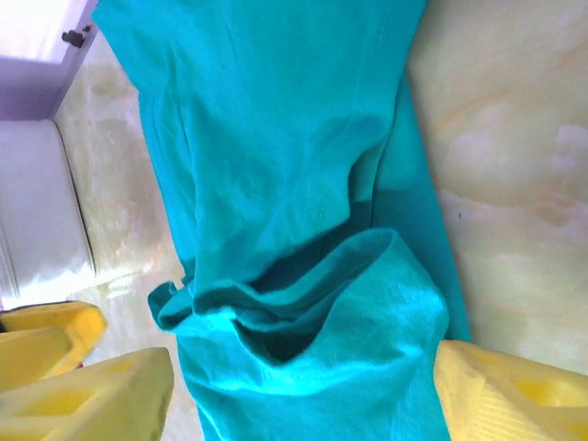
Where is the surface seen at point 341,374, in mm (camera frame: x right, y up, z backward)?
(18, -60, -140)

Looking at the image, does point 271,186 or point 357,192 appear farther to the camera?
point 271,186

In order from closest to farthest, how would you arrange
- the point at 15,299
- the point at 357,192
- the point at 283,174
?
the point at 357,192
the point at 283,174
the point at 15,299

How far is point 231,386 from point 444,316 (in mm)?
134

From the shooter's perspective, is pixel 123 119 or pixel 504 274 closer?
pixel 504 274

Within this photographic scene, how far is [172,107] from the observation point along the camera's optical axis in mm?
206

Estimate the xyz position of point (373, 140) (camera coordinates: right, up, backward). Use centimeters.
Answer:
(2.8, 2.9, -12.9)

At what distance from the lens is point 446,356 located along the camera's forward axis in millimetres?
86

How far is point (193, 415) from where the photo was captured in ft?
1.041

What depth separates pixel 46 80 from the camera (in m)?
0.431

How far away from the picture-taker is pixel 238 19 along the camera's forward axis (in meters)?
0.158

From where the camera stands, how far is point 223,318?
17.5 centimetres

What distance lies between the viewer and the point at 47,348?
0.584 ft

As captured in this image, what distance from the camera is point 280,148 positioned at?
0.160 meters

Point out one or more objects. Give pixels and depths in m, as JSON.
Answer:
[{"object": "white rounded box", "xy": [37, 211], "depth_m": 0.408}]

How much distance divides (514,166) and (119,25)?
0.242 m

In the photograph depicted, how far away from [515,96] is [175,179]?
0.589 ft

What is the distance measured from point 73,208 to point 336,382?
16.31 inches
